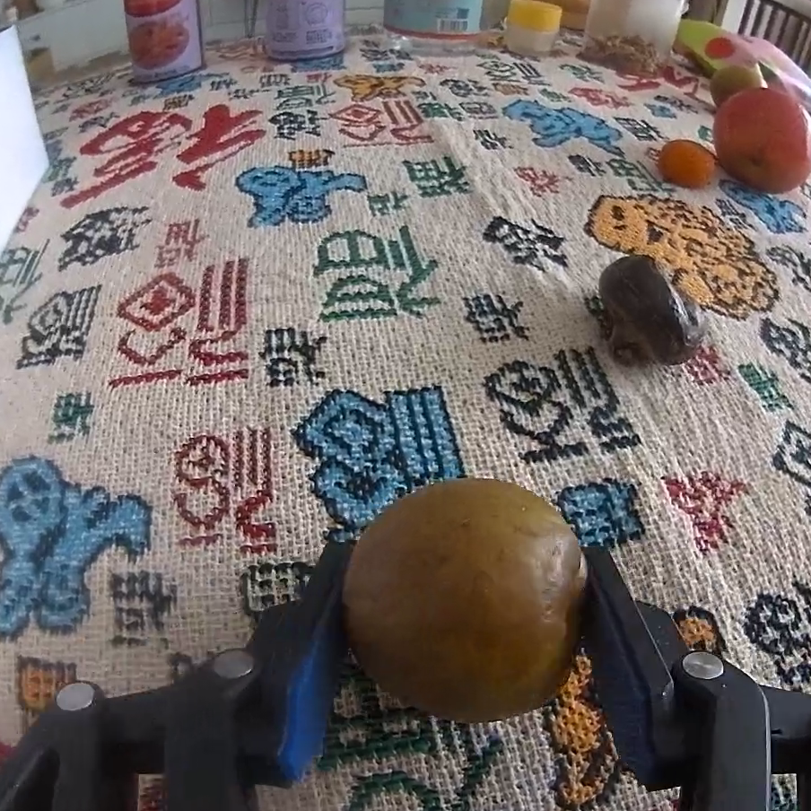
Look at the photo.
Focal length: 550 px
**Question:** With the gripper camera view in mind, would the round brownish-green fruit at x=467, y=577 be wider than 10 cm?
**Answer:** No

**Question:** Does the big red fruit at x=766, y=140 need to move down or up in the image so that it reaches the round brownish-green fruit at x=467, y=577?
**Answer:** Down

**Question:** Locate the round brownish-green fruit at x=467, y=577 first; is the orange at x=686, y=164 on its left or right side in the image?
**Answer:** Right

